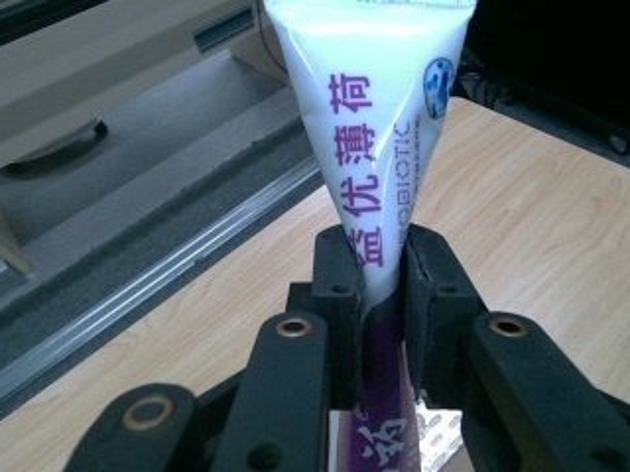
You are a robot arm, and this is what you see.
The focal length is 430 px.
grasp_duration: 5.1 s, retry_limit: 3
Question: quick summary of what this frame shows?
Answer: A black two-jaw gripper is pinching a white and purple toothpaste tube above a light wood-grain table, with a grey floor off to the left.

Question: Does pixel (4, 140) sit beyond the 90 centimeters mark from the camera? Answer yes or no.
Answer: yes

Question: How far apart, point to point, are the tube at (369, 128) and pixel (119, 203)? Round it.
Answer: I get 155 centimeters.

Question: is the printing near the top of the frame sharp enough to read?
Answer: Yes, the large purple characters are readable, though the image is a bit soft overall.

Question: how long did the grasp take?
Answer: The grasp took 5.1 s.

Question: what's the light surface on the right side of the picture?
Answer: It's a table top with a light wood-grain finish.

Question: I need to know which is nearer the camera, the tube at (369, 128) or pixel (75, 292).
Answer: The tube at (369, 128) is closest.

